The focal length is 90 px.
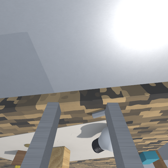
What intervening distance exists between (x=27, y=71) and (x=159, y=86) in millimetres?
933

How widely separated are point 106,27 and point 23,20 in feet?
1.83

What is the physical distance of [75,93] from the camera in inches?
5.89

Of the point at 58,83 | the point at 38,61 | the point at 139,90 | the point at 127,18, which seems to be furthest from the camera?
the point at 58,83

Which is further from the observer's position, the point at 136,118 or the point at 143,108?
the point at 136,118

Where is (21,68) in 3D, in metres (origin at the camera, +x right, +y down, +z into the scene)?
(-0.572, -0.143, 0.778)

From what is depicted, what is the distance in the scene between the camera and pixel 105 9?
0.54 m

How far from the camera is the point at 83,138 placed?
0.22 metres

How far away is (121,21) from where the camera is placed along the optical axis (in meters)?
0.58

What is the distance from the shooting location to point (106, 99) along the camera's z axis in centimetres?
13.3

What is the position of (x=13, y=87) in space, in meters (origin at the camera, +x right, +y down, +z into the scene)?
(-0.755, 0.037, 0.913)

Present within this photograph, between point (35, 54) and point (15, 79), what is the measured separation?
37.5 cm

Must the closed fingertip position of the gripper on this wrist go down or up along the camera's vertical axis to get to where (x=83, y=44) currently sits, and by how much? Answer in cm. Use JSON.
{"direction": "up", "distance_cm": 33.8}

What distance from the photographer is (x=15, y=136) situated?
7.95 inches

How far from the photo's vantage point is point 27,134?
7.71 inches

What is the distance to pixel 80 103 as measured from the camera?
5.35 inches

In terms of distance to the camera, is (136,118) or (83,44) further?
(83,44)

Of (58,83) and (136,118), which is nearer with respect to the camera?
(136,118)

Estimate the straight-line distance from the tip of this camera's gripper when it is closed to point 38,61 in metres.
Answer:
0.78

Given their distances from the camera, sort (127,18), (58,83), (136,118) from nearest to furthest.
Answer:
1. (136,118)
2. (127,18)
3. (58,83)

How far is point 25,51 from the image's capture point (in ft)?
2.26

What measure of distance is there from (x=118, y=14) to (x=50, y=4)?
1.435 feet

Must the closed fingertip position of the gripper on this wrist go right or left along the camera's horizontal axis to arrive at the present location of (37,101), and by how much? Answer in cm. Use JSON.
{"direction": "left", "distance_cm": 7.7}

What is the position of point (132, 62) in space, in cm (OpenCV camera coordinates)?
(44.0, -19.5, 77.6)

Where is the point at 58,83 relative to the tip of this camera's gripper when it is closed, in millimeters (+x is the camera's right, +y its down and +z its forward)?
(-266, -32, 791)

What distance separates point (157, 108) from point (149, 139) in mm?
161

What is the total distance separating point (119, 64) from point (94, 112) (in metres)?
0.74
